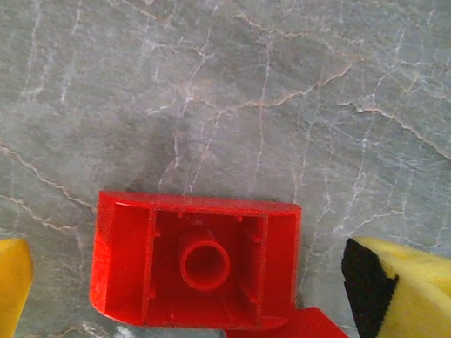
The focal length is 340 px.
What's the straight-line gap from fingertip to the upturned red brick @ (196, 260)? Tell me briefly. From the end effector fingertips to the upturned red brick @ (196, 260) it is 0.4 centimeters.
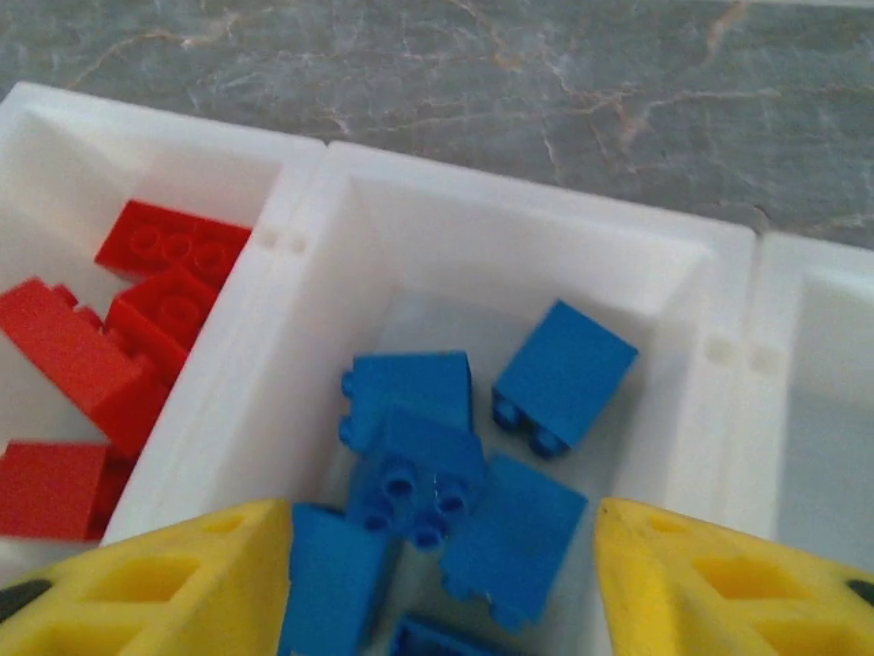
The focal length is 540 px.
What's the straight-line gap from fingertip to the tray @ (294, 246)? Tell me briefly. From the end effector fingertips to the tray @ (294, 246) it is 8.8 centimeters.
